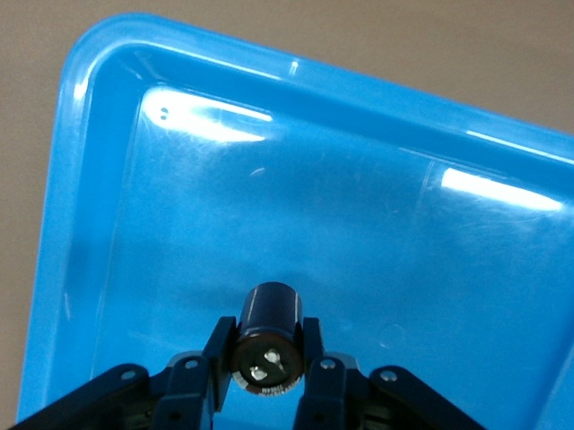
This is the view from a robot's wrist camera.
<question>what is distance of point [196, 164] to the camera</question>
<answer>187 millimeters.</answer>
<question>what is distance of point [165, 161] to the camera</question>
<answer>186 millimeters.</answer>
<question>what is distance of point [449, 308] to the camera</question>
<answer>209 millimeters.</answer>
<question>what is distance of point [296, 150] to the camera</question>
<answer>187 millimeters.</answer>
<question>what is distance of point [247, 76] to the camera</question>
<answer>153 millimeters.</answer>
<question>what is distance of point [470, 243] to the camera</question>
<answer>201 millimeters.</answer>
